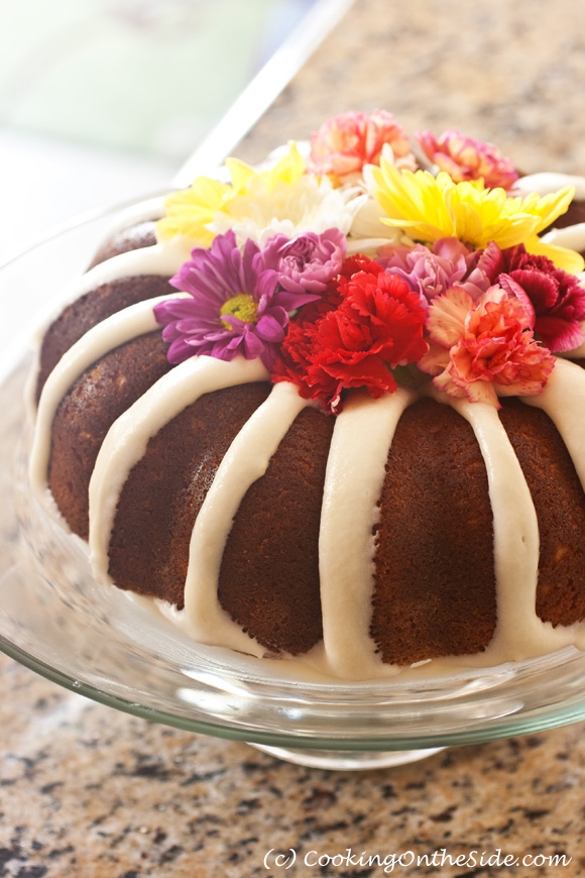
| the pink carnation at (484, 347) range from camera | 19.3 inches |
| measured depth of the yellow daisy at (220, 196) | 21.5 inches |
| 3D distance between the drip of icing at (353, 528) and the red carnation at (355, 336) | 2.6 inches |
